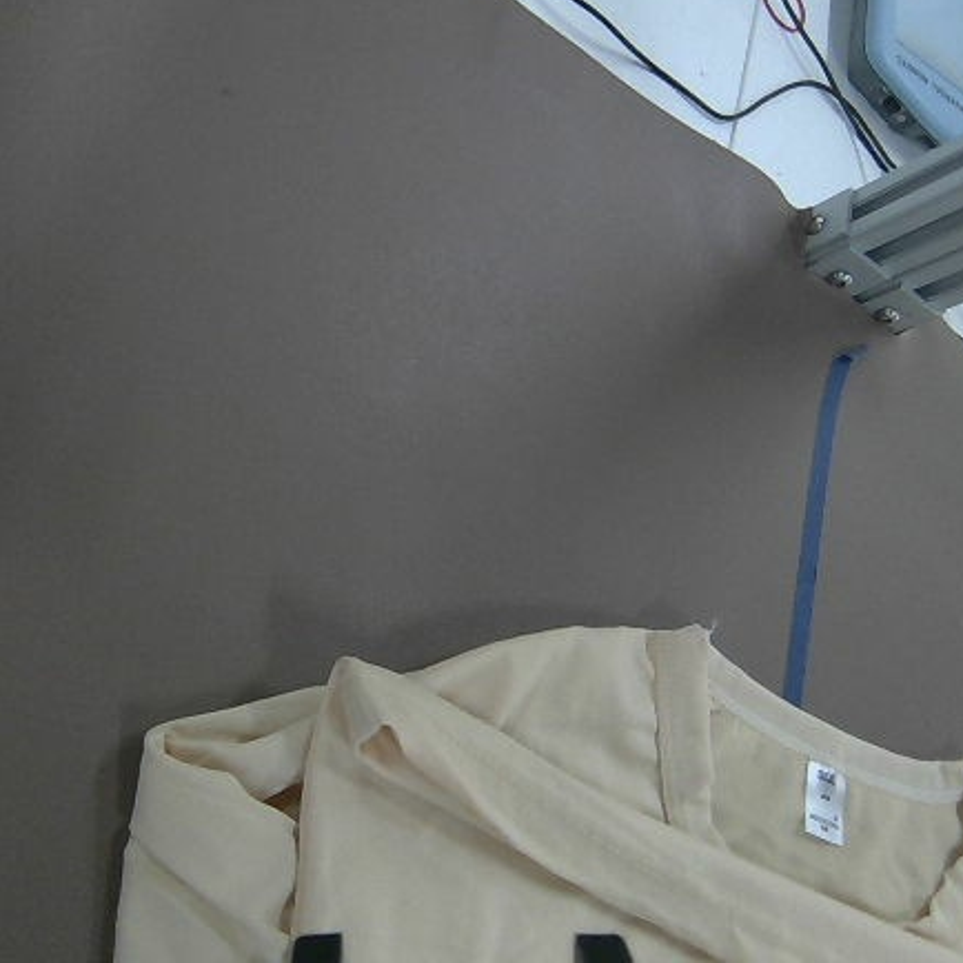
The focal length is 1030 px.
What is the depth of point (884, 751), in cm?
39.9
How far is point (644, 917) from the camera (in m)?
0.32
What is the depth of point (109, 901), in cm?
25.1
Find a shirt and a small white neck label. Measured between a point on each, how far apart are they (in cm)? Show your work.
Shirt: pixel (524, 795), depth ≈ 31.0 cm
Small white neck label: pixel (824, 802), depth ≈ 37.7 cm
Offset across the image ≈ 12.1 cm
Depth offset = 37.7 − 31.0 = 6.7 cm
Straight-line distance = √(offset across the image² + depth offset²) = √(12.1² + 6.7²) = 13.8 cm
